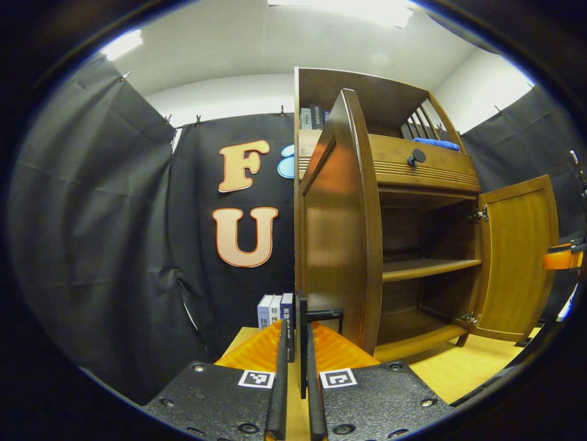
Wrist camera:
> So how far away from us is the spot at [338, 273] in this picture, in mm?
Approximately 178 mm.
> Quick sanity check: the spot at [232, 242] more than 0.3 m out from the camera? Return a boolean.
True
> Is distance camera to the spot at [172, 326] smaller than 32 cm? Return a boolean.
False
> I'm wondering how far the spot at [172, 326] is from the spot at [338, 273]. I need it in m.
Approximately 0.894 m.
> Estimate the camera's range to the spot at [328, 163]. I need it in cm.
Approximately 21.0 cm.
